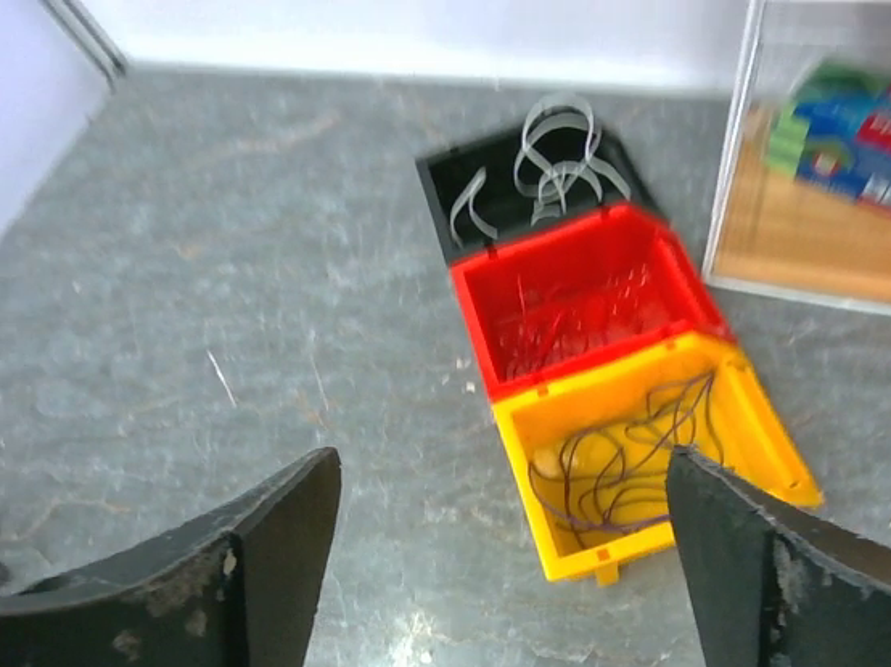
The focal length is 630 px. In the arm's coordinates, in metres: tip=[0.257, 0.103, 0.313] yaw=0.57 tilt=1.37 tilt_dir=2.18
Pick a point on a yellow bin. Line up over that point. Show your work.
Yellow bin: at (735, 426)
Where the gripper would land: (591, 625)
Gap right in the image ≈ 0.109 m
Gap up in the image ≈ 0.119 m
Image right, in the arm's axes = (cos(yaw), sin(yaw)) = (cos(0.57), sin(0.57)) = (0.842, 0.540)
Image up, in the arm's axes = (-sin(yaw), cos(yaw)) = (-0.540, 0.842)
Move = gap right * image right + gap up * image up = 0.109 * (0.842, 0.540) + 0.119 * (-0.540, 0.842) = (0.028, 0.159) m
Target = tip + move = (0.257, 0.103) + (0.028, 0.159) = (0.285, 0.262) m
Length of the move = sqrt(0.028^2 + 0.159^2) = 0.161 m
Already lined up (within 0.02 m)? 0.161 >= 0.02, so no
